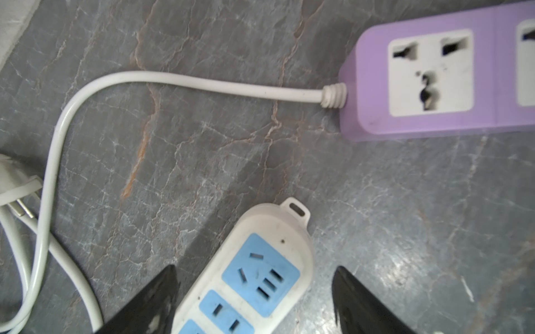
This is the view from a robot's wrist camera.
Input: How long is a straight line from the fingertips to the purple power strip at (x=370, y=114), in cm? Round it. Reply in plain English.
Output: Looks like 9 cm.
